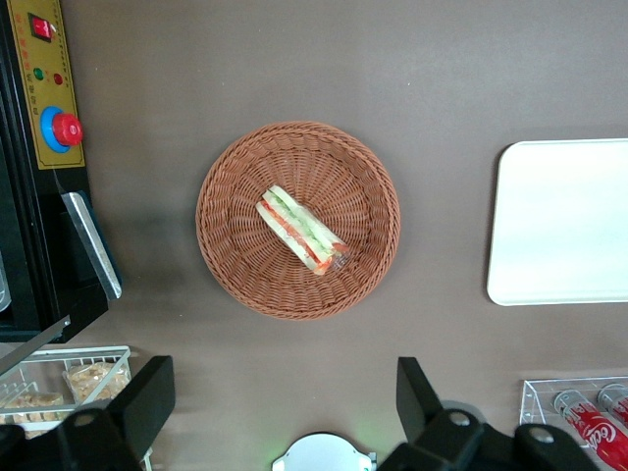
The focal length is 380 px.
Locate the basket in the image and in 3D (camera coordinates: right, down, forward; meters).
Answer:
[244, 280], at (-0.112, 0.061, 0.592)

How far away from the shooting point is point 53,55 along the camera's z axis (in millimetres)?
488

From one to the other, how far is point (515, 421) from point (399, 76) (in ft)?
2.12

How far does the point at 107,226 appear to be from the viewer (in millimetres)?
602

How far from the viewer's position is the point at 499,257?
613 millimetres

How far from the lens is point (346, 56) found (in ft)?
1.76

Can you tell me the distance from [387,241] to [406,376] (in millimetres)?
434

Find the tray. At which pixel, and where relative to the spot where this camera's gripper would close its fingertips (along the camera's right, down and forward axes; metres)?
(565, 222), offset (0.406, -0.082, 0.435)

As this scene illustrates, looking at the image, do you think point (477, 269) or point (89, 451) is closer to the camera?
point (89, 451)

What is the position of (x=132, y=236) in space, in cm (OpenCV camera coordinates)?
(-29.4, -0.6, 60.7)

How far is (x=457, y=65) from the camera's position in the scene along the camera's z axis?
53.8cm

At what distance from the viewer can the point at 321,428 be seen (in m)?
0.72

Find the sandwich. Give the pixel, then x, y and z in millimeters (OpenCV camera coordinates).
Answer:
(298, 231), at (-24, -13, 509)

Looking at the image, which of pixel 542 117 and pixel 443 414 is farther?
pixel 542 117

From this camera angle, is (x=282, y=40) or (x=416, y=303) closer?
(x=282, y=40)

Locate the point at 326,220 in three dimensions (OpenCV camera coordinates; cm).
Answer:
(1.5, -3.1, 58.2)

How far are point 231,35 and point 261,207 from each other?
0.796 feet

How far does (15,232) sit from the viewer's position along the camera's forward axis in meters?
0.45

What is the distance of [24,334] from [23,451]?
1.603 feet

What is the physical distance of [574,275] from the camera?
623 mm
